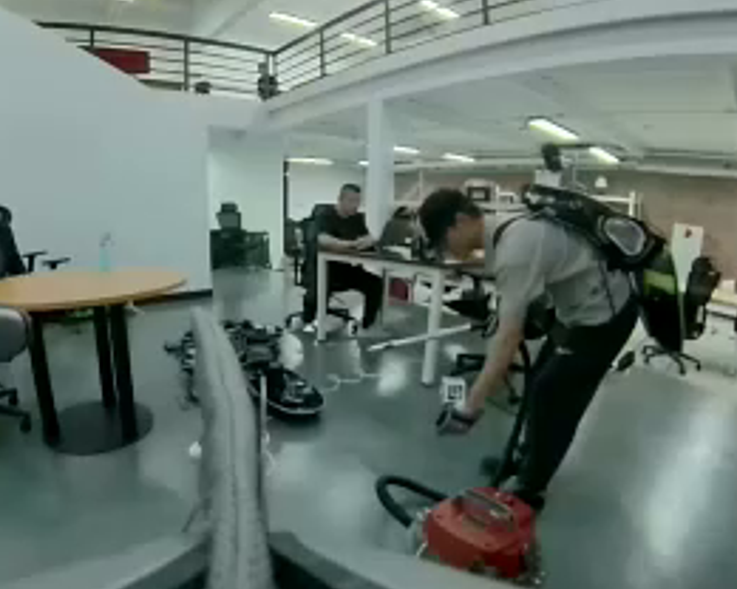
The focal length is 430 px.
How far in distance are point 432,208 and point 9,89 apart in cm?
392.5

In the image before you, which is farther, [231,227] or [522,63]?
[231,227]

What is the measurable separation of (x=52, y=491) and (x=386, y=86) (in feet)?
16.658

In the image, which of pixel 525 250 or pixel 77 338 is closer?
pixel 525 250

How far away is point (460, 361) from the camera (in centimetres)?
296.5

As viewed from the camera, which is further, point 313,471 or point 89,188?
point 89,188

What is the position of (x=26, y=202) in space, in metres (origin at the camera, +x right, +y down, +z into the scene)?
(-3.092, -0.933, 3.100)

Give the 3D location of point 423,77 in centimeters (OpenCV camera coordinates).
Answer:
(66.9, -233.0, 452.2)

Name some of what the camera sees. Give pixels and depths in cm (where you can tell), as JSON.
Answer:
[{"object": "person", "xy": [551, 312]}, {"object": "vacuum cleaner", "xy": [483, 525], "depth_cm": 90.4}]

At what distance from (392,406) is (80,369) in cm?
211.4

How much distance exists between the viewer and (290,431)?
1.999 m

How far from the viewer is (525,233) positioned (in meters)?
1.395

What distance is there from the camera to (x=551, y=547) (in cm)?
135.0

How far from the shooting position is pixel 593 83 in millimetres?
4102

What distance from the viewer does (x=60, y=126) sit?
10.723 ft

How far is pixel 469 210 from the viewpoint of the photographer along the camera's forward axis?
156.6 cm

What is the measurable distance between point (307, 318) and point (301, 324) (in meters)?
0.168

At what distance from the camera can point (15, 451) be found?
4.659 feet
